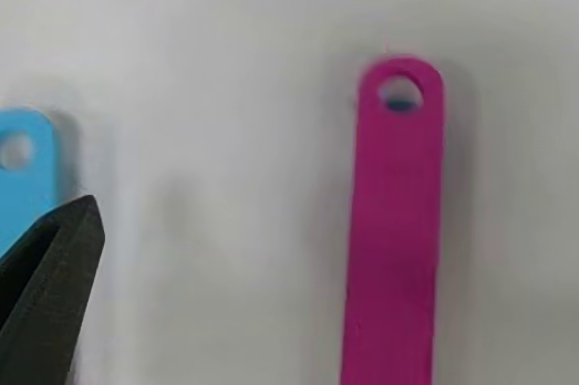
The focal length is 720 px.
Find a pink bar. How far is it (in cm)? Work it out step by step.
Location: (393, 240)
Endpoints: (344, 340), (431, 345)
Span in the image = √((431 - 344)² + (345 - 340)²) = 87 px
True span ≈ 1.8 cm
Depth = focal length × true span / span in the image = 720 × 1.8 / 87 = 14.9 cm
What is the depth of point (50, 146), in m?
0.161
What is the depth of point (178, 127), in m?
0.173
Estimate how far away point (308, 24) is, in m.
0.175
